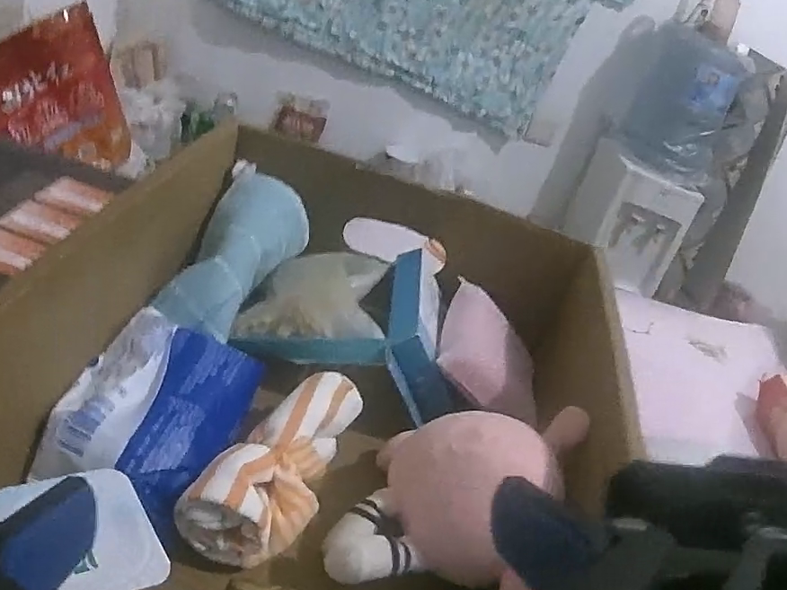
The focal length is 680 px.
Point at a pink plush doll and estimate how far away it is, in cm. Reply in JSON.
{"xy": [468, 471], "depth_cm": 30.9}
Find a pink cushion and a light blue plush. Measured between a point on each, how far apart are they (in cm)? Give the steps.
Pink cushion: at (486, 355), depth: about 40.5 cm
Light blue plush: at (243, 247), depth: about 42.5 cm
Difference in the image plane: about 16.3 cm
Depth difference = 42.5 - 40.5 = 2.0 cm
Total distance = sqrt(difference in the image plane^2 + depth difference^2) = sqrt(16.3^2 + 2.0^2) = 16.4 cm
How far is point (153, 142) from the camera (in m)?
1.617
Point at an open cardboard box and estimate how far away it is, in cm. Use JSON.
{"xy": [1, 346], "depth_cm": 27.2}
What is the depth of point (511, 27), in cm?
163.1
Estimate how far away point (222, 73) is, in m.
1.839
